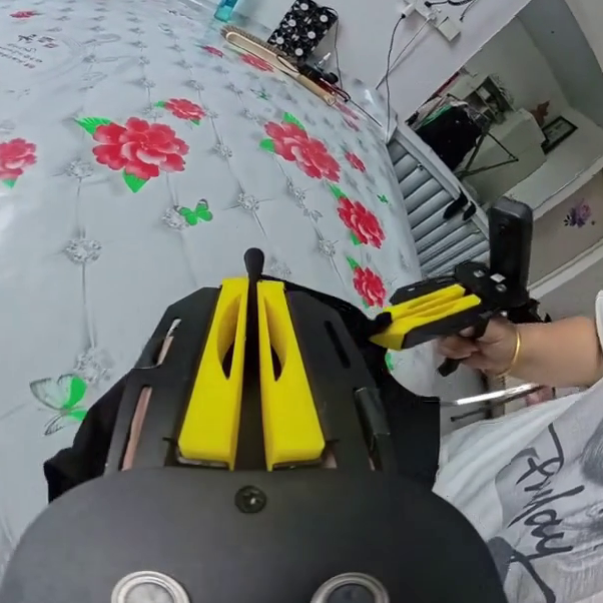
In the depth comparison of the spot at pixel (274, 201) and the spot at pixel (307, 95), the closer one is the spot at pixel (274, 201).
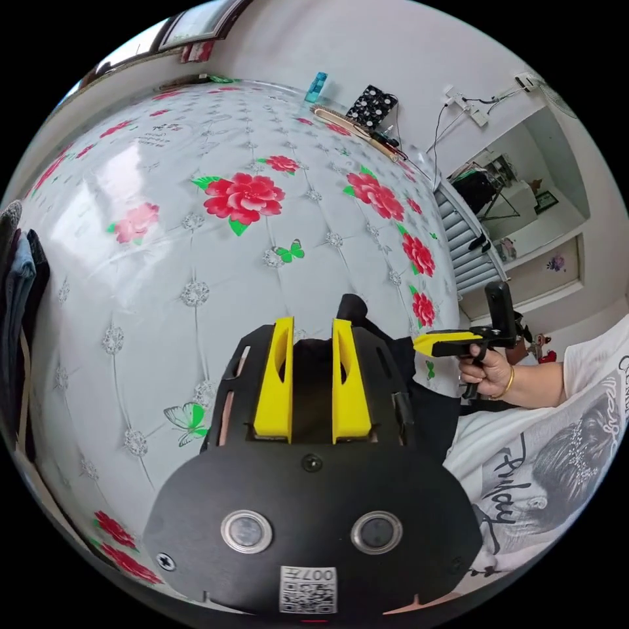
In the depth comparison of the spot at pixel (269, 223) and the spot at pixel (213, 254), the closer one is the spot at pixel (213, 254).
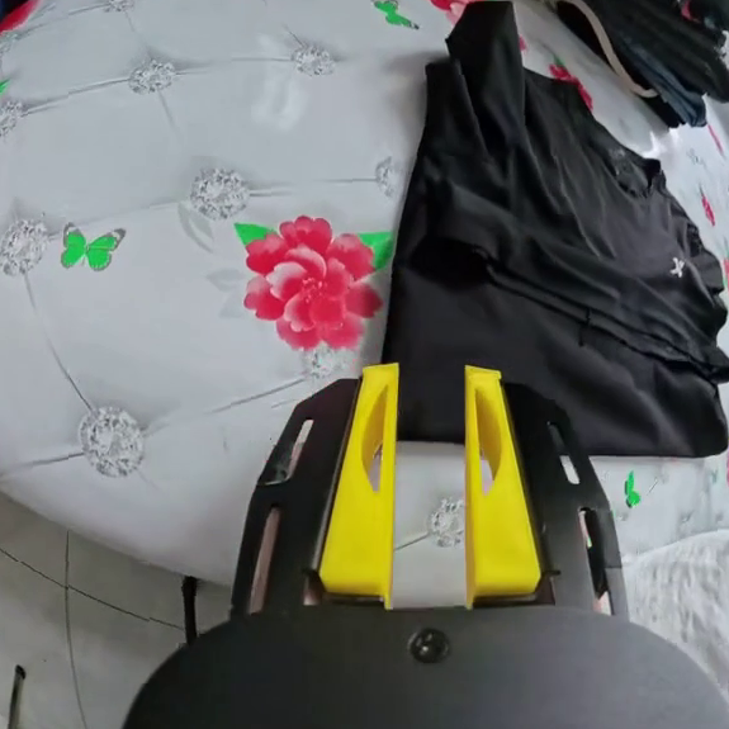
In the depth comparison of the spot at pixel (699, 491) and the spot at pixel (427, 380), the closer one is the spot at pixel (427, 380).
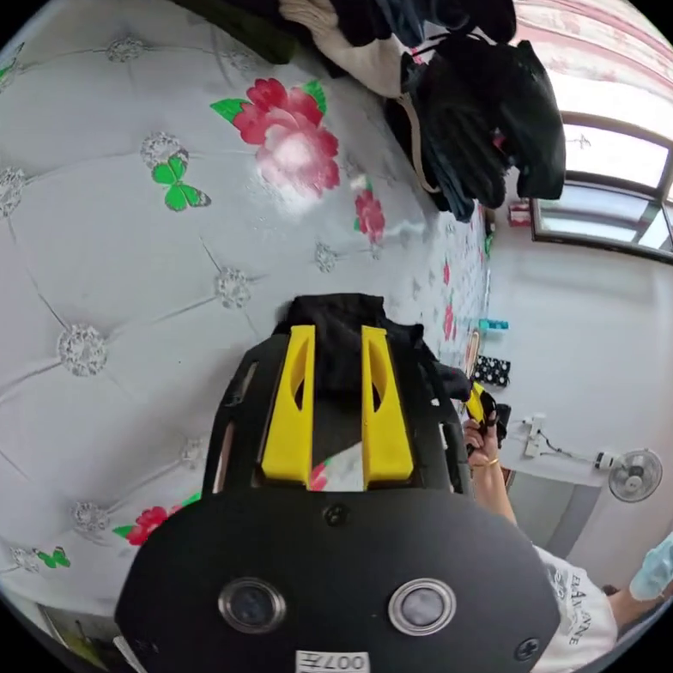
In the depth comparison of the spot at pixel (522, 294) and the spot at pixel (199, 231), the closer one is the spot at pixel (199, 231).
